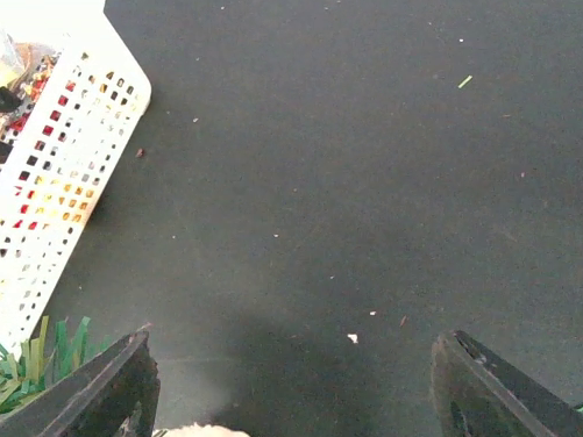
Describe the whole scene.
A robot gripper's two dark fingers reach in from the bottom of the view over a dark, mostly bare surface scattered with small specks and scraps. A white perforated basket with colourful things inside stands at the upper left. Green strands and part of a pale object show along the bottom edge.
Are the camera and point <442, 391> less than 4 centimetres apart? True or false?
false
Depth of point <83, 416> from the viewer, in centimeters? Reply in plain English.
6 centimetres.
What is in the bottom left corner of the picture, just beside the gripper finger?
It is a clump of thin green strands that look like grass or leaves.
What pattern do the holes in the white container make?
They are small square holes arranged in a regular grid of rows.
